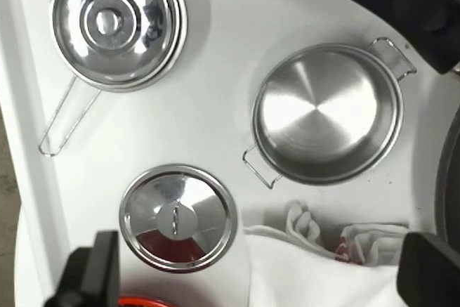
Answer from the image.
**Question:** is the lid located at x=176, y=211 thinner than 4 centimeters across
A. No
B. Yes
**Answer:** A.

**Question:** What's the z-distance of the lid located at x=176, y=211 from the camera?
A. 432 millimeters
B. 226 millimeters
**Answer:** A.

